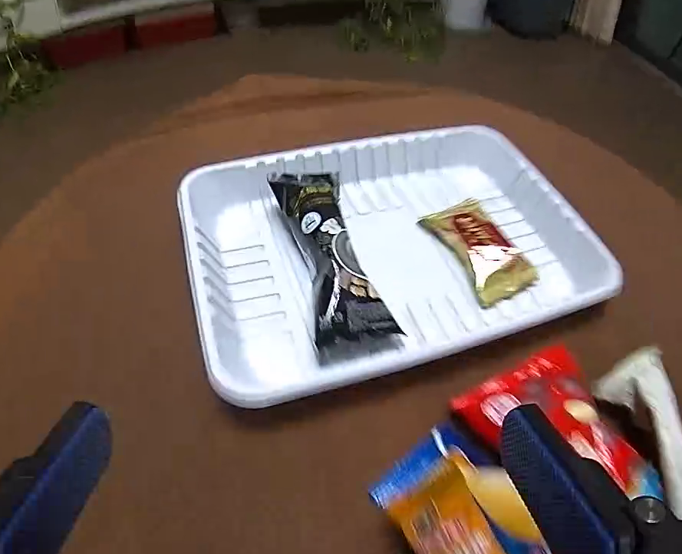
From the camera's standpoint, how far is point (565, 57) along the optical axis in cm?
191.3

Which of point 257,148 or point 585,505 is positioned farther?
point 257,148

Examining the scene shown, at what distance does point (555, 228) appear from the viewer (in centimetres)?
34.4

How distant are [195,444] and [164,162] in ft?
0.904

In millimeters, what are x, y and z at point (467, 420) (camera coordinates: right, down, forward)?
(74, 83, 260)

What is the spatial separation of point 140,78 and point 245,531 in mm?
1743

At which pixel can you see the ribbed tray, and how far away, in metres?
[400,264], 0.345 metres

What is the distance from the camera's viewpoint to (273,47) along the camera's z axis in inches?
67.86

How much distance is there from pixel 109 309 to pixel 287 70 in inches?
58.57

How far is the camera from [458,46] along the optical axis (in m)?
1.823

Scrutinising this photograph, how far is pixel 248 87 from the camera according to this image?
19.92 inches

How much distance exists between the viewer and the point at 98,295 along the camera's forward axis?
31.3 cm

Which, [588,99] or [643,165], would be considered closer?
[643,165]

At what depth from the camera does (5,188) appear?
1.151m

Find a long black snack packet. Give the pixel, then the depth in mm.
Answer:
[335, 272], 297 mm

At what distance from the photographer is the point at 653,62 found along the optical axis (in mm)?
2067

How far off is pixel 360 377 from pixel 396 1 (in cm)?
182.2

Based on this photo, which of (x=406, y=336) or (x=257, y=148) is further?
(x=257, y=148)

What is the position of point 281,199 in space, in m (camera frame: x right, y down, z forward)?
(-0.045, -0.060, 0.359)

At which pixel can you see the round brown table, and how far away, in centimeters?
(136, 334), 29.4 centimeters
